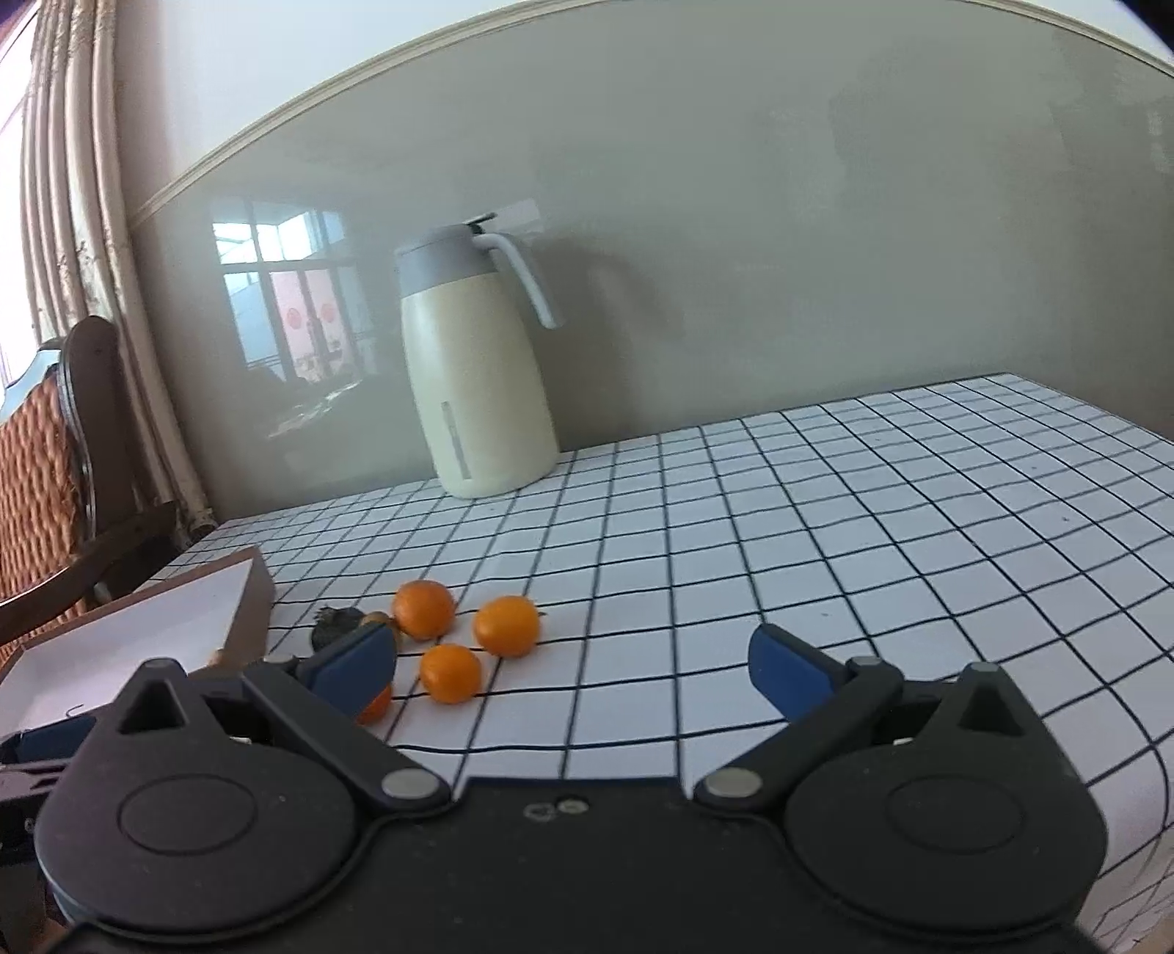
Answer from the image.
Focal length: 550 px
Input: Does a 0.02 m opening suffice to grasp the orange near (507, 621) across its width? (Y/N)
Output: N
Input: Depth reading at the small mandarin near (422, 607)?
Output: Looks like 0.31 m.
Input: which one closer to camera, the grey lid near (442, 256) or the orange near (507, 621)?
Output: The orange sits closer.
